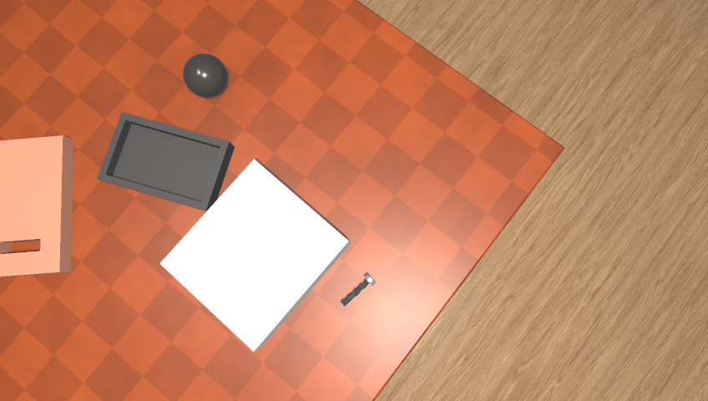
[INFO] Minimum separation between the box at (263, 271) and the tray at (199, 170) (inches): 0.3 inches
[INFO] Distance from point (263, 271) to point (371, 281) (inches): 3.7 inches
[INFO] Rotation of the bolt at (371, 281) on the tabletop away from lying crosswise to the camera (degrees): 41 degrees
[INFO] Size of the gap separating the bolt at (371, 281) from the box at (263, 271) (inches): 1.1 inches
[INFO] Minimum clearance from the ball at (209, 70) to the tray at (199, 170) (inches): 1.3 inches
